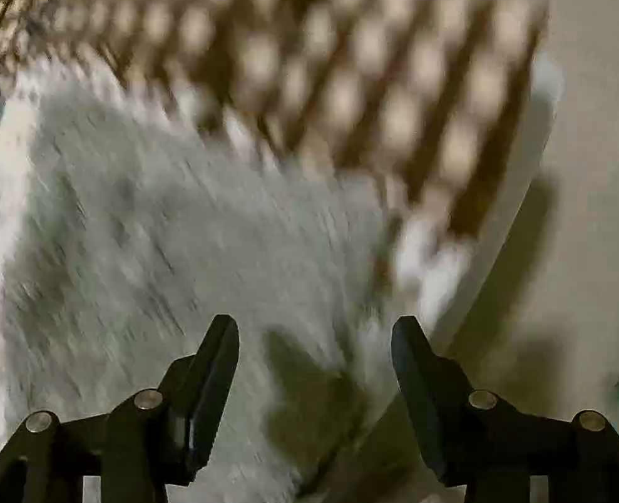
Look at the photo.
[request] please estimate depth for the spot at x=479, y=458
Report lengths in inches. Number only.
[reply] 2.4
[request] I want to know how far the spot at x=37, y=446 is from the camera. Report lengths in inches. Number only.
[reply] 2.4
[request] Estimate the distance that separates the spot at x=479, y=458 and the spot at x=126, y=447. Report lengths in inches. Number only.
[reply] 2.7
[request] The spot at x=489, y=417 is how far from the spot at x=162, y=402 in inches? Number only.
[reply] 2.8
[request] If I drew a straight line from the spot at x=489, y=444 to the spot at x=37, y=446, how long would it be in inches? Number only.
[reply] 3.7
[request] Can you tell how far the spot at x=489, y=417 is from the camera in inches? Number only.
[reply] 2.8
